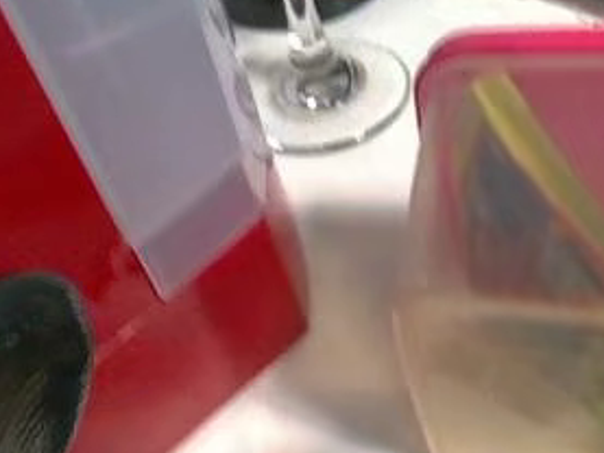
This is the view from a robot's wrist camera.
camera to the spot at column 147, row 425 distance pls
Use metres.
0.238 metres

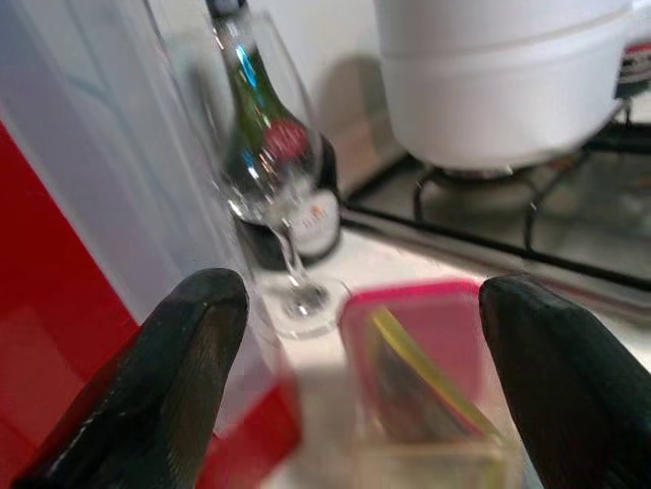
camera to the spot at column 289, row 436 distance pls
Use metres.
0.224 metres

